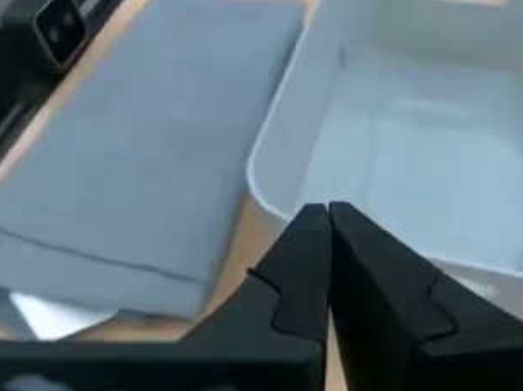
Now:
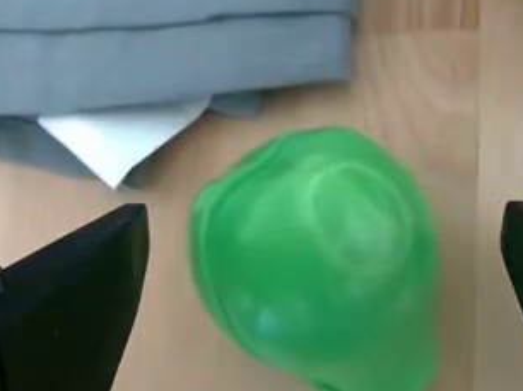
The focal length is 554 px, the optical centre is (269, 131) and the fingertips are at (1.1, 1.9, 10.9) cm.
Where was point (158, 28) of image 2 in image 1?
[107, 262]
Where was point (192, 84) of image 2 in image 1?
[111, 299]
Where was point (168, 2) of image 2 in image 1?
[116, 248]
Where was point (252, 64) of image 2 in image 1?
[148, 297]
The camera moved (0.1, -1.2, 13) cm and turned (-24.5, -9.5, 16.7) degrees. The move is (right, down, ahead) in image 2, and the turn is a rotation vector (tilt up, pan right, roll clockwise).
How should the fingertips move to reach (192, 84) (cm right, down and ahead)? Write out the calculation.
Match in image 1: (111, 299)
Lens distortion: small
Without the rotation = (111, 299) rotated by (24.5, 9.5, -16.7) degrees = (229, 81)
Parallax in x = 229 - 192 = 37 px
Pixels from centre = 229 - 269 = -40 px
Depth = (focal length · move right - pixels from centre · move ahead) / parallax = (554 · 0.1 - (-40) · 13) / 37 = (55.4 - (-520)) / 37 = 575.4 / 37 = 15.6 cm
Right of the camera = (x - centre x) · depth / focal length = (192 - 269) · 15.6 / 554 = -2.2 cm
Down from the camera = (y - centre y) · depth / focal length = (84 - 131) · 15.6 / 554 = -1.3 cm
Offset = (right, down, depth) - fingertips = (-2.2, -1.3, 15.6) - (1.1, 1.9, 10.9) = (-3.3, -3.2, 4.7) cm
Would closing now pinch that exact spot? no
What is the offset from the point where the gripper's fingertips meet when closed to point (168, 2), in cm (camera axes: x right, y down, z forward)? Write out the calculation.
Match in image 1: (116, 248)
Lens distortion: small
Without the rotation = (116, 248) rotated by (24.5, 9.5, -16.7) degrees = (217, 35)
Parallax in x = 217 - 168 = 49 px
Pixels from centre = 217 - 269 = -52 px
Depth = (focal length · move right - pixels from centre · move ahead) / parallax = (554 · 0.1 - (-52) · 13) / 49 = (55.4 - (-676)) / 49 = 731.4 / 49 = 14.9 cm
Right of the camera = (x - centre x) · depth / focal length = (168 - 269) · 14.9 / 554 = -2.7 cm
Down from the camera = (y - centre y) · depth / focal length = (2 - 131) · 14.9 / 554 = -3.5 cm
Offset = (right, down, depth) - fingertips = (-2.7, -3.5, 14.9) - (1.1, 1.9, 10.9) = (-3.8, -5.4, 4.0) cm
Would closing now pinch that exact spot? no
